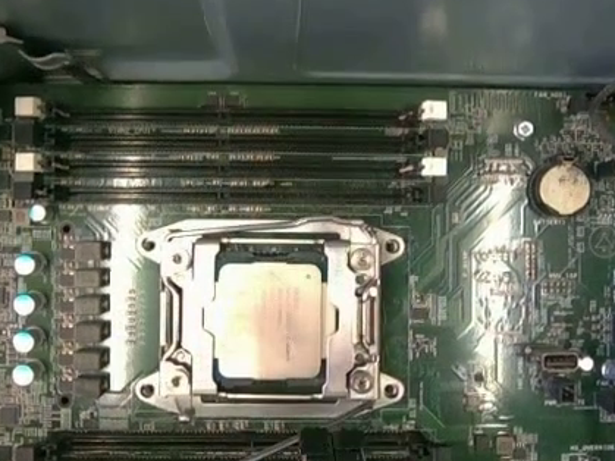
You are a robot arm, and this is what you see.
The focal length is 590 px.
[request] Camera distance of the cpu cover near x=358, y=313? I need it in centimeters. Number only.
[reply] 22.0
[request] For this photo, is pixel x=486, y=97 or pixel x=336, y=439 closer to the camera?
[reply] pixel x=336, y=439
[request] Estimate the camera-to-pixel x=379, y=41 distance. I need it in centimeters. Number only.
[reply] 18.7
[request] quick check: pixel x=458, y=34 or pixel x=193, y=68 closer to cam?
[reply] pixel x=458, y=34
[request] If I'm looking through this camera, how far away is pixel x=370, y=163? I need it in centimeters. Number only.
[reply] 22.5
